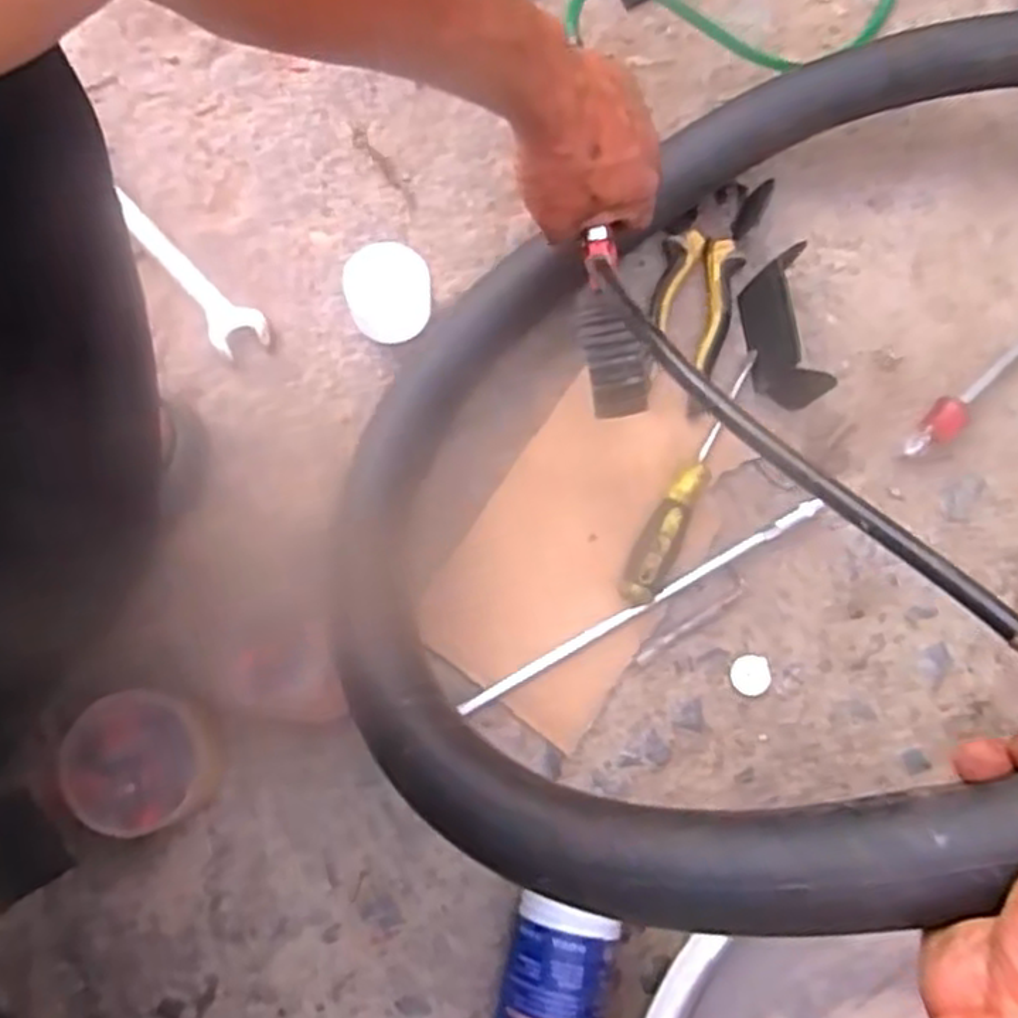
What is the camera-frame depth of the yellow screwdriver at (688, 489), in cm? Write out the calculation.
Opposite edges: (746, 357), (644, 605)
True size across the line of sight ≈ 18.1 cm
Apparent size = sqrt((746 - 644)^2 + (605 - 357)^2) = 268 px
Focal length ≈ 940 px
Depth = focal length * true size / apparent size = 940 * 18.1 / 268 = 63.5 cm
